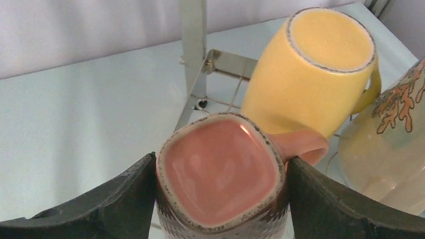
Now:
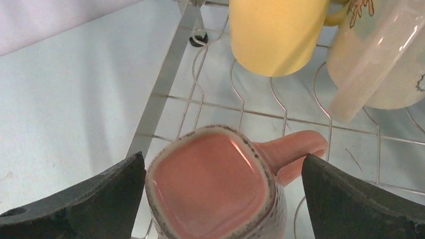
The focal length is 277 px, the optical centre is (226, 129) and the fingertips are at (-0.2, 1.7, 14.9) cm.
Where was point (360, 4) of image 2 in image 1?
[393, 115]
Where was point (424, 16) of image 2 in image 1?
out of view
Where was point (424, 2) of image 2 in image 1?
out of view
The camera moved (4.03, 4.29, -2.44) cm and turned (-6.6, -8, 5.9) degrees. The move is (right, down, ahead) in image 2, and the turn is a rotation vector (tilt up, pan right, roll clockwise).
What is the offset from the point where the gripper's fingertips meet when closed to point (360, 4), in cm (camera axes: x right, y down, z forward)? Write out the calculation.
Match in image 1: (393, 115)
Lens distortion: small
Without the rotation = (393, 115) rotated by (6.6, 8, -5.9) degrees = (450, 58)
Shift in x = 450 - 360 = 90 px
Pixels from centre = 450 - 226 = 224 px
Depth = (focal length · move right - pixels from centre · move ahead) / shift = (277 · 4.03 - 224 · (-2.44)) / 90 = (1116.31 - (-546.56)) / 90 = 1662.87 / 90 = 18.5 cm
Right of the camera = (x - centre x) · depth / focal length = (360 - 226) · 18.5 / 277 = 8.9 cm
Down from the camera = (y - centre y) · depth / focal length = (4 - 129) · 18.5 / 277 = -8.3 cm
From the fingertips = (right, down, depth) - fingertips = (8.9, -8.3, 18.5) - (-0.2, 1.7, 14.9) = (9.1, -10.0, 3.6) cm
Between the fingers? no
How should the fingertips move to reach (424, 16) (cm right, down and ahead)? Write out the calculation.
Match in image 1: out of view, so can't triangulate
Estimated depth ≈ 14.3 cm
Right of the camera ≈ 10.4 cm
Down from the camera ≈ -5.9 cm
From the fingertips = (right, down, depth) - fingertips = (10.4, -5.9, 14.3) - (-0.2, 1.7, 14.9) = (10.6, -7.6, -0.6) cm
Between the fingers? no
